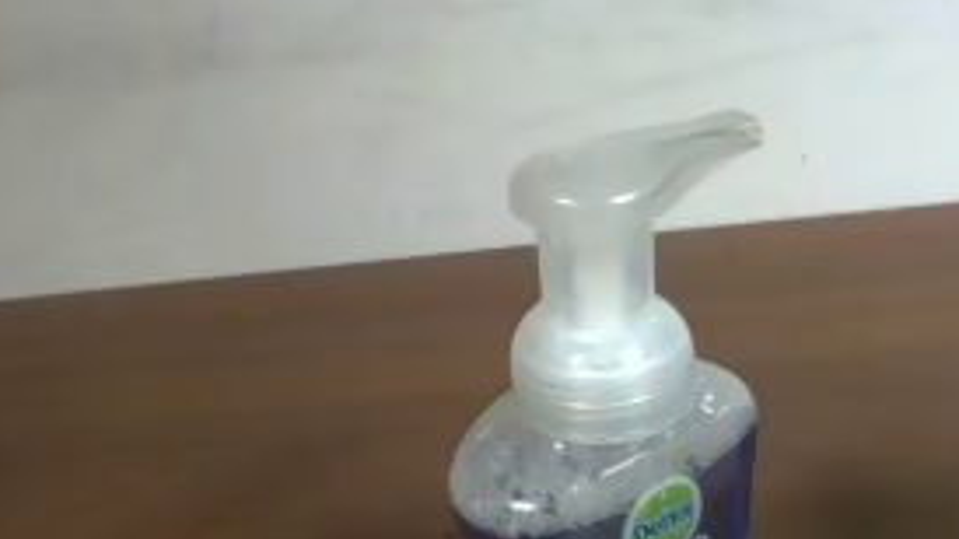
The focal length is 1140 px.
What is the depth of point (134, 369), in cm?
56.0
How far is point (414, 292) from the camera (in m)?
0.597
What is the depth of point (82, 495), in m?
0.466
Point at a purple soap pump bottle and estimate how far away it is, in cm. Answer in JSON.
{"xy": [603, 460], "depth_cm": 25.5}
